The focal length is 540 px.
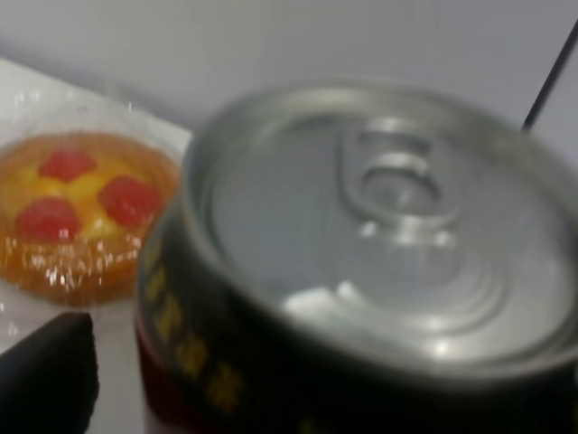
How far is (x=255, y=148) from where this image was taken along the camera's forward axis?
0.852ft

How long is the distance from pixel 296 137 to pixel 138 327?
0.390 feet

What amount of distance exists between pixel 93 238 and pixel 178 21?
4.90 inches

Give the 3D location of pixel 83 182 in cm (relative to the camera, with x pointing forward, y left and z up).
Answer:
(17.8, 6.6, 1.2)

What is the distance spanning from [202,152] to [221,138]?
0.013m

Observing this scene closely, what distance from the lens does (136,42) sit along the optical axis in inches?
10.33

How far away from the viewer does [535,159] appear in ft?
0.735

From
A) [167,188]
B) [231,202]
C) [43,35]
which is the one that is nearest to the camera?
[167,188]

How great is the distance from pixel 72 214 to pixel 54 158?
0.088 ft

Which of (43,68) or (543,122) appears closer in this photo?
(543,122)

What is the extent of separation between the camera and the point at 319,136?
0.830 feet

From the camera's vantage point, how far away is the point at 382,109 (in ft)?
0.772

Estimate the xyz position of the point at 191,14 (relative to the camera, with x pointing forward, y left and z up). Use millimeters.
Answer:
(242, 42, 91)

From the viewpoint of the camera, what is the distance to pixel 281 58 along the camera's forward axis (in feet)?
0.784

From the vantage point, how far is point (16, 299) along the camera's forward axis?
0.558ft

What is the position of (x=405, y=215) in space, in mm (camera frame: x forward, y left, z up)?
(248, -54, 2)

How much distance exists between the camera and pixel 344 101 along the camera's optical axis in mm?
240

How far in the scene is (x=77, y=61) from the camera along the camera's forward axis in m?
0.283

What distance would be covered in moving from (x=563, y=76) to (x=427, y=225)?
0.269 ft

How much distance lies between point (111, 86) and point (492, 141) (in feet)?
0.619

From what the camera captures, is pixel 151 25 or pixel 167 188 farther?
pixel 151 25

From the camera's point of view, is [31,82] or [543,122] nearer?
[543,122]

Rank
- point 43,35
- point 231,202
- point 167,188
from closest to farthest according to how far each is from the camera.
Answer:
point 167,188 → point 231,202 → point 43,35
